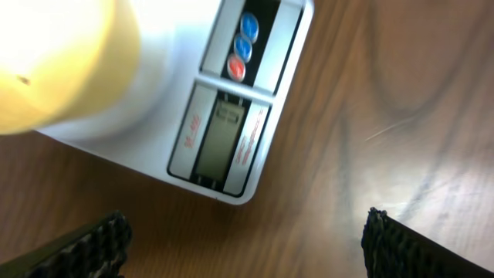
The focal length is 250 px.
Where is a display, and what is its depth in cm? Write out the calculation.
Position in the image: (227, 116)
Opposite edges: (208, 176), (231, 104)
Apparent span = sqrt((231 - 208)^2 + (176 - 104)^2) = 76 px
Actual span: about 5.3 cm
Depth = focal length * actual span / apparent span = 250 * 5.3 / 76 = 17.4 cm
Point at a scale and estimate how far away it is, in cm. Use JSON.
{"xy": [186, 130], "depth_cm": 17.3}
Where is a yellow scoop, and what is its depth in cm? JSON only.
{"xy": [69, 38], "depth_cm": 16.9}
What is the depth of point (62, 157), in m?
0.209
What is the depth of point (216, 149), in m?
0.173
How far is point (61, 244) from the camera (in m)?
0.067
